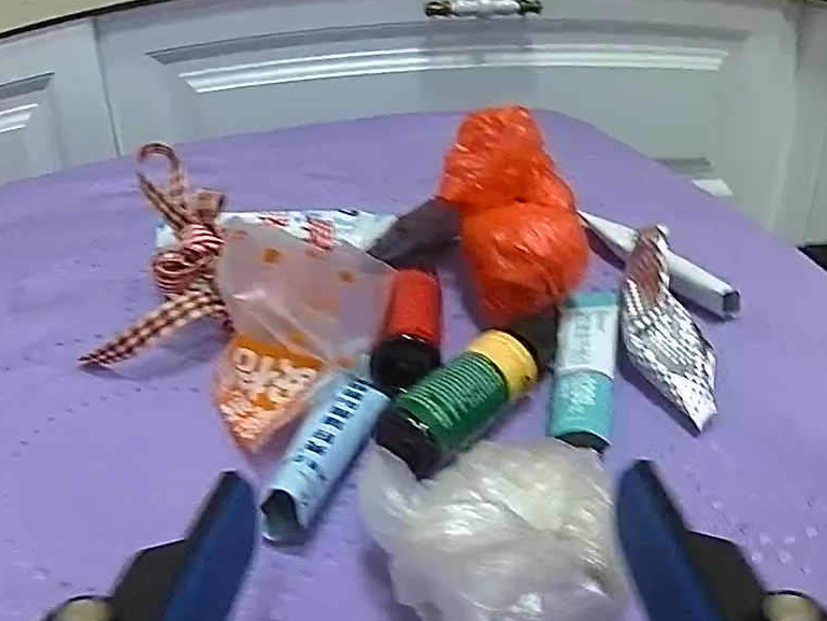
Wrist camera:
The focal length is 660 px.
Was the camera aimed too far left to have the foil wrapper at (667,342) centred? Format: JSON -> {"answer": "yes"}
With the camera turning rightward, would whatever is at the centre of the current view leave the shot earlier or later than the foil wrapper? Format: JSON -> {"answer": "earlier"}
